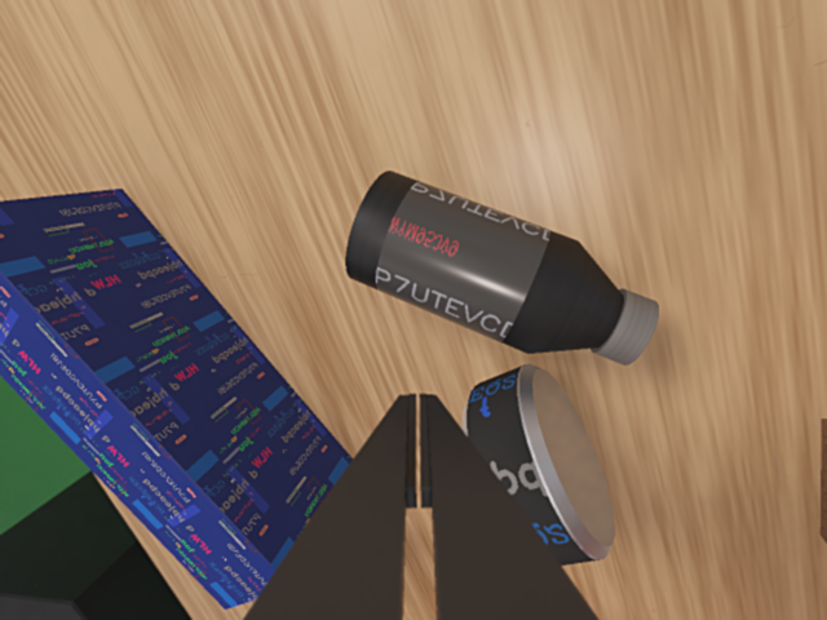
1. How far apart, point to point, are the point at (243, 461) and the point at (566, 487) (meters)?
0.171
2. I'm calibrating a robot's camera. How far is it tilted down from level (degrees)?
62
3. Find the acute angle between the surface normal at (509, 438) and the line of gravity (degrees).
50
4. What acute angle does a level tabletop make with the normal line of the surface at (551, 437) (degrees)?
0
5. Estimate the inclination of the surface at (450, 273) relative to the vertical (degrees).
84
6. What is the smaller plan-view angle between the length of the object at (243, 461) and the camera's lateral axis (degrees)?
50
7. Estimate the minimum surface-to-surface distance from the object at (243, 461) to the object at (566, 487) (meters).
0.119
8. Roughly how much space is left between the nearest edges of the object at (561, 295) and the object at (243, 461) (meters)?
0.113
